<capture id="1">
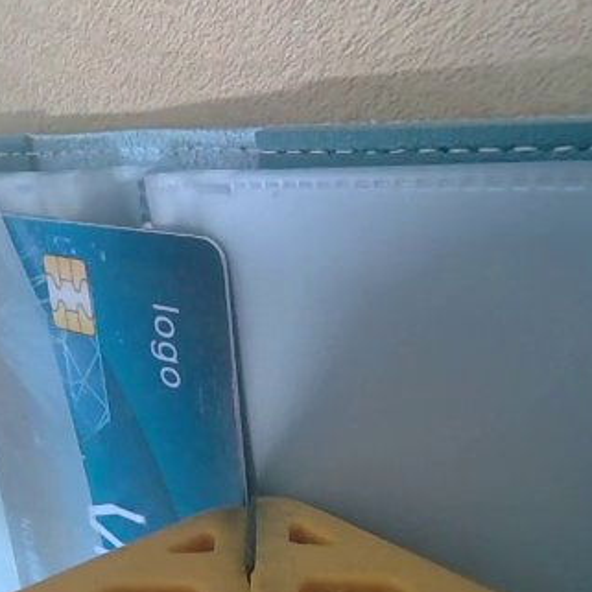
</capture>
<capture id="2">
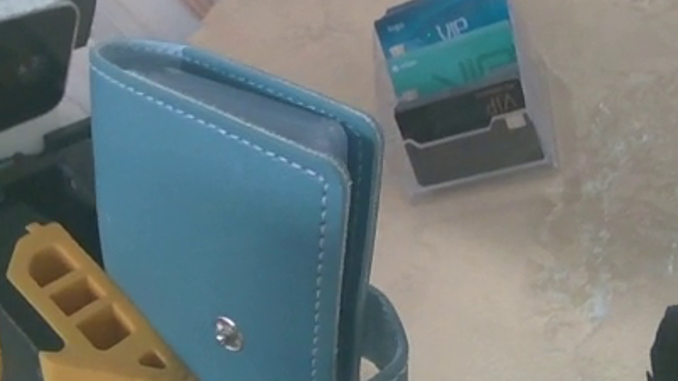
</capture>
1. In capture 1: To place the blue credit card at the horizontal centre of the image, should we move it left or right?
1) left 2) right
2)
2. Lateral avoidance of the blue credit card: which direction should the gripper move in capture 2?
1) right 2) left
2)
